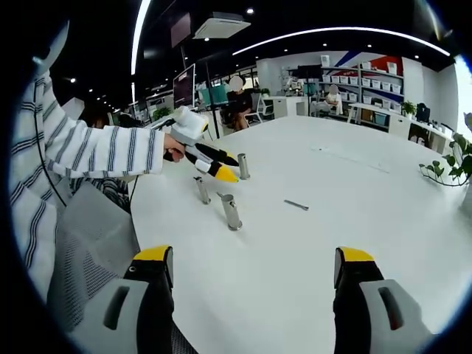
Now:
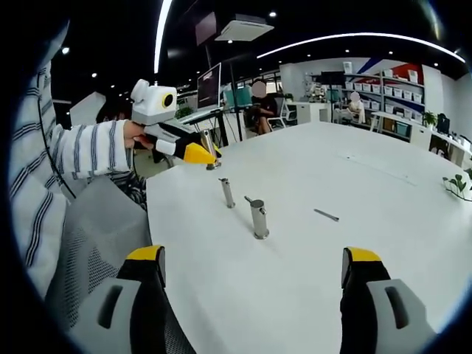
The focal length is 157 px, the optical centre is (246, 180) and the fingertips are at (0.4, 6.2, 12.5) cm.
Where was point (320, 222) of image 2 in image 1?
[290, 213]
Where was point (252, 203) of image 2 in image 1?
[223, 197]
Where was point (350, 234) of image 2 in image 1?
[321, 223]
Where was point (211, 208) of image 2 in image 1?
[187, 205]
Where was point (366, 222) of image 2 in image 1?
[337, 211]
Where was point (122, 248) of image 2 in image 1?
[112, 250]
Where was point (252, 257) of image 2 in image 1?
[226, 250]
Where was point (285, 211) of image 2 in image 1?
[256, 203]
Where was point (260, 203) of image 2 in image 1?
[230, 197]
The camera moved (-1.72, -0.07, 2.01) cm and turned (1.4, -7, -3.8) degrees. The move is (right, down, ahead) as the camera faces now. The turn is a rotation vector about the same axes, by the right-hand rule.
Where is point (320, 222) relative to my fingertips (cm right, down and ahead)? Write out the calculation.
Match in image 1: (290, 213)
Lens distortion: too large to triangulate
Depth by eye ≈ 24.2 cm
Right of the camera ≈ 12.7 cm
Down from the camera ≈ 7.3 cm
From the fingertips = (right, down, depth) - fingertips = (12.7, 7.3, 24.2) - (0.4, 6.2, 12.5) = (12.3, 1.1, 11.7) cm
Between the fingers? no
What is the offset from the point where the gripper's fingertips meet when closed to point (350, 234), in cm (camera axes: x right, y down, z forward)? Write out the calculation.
Match in image 1: (321, 223)
Lens distortion: too large to triangulate
Depth by eye ≈ 20.4 cm
Right of the camera ≈ 17.1 cm
Down from the camera ≈ 8.8 cm
From the fingertips = (right, down, depth) - fingertips = (17.1, 8.8, 20.4) - (0.4, 6.2, 12.5) = (16.7, 2.6, 7.9) cm
Between the fingers? no
